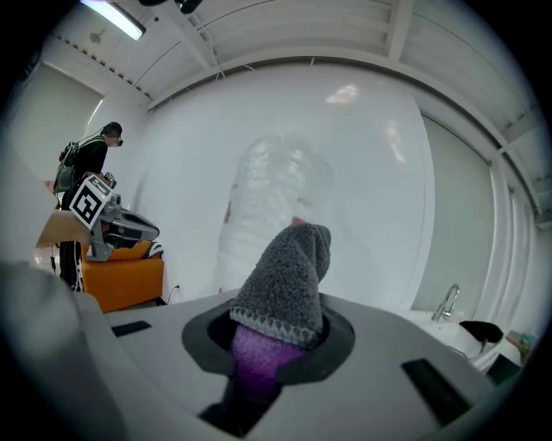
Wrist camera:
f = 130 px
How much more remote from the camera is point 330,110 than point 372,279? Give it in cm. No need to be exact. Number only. 13
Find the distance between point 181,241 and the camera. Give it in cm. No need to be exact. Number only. 86
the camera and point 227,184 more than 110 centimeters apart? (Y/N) N
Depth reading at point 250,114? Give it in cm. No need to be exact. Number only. 82
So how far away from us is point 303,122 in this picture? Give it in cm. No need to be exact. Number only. 71
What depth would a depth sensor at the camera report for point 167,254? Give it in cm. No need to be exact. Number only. 90
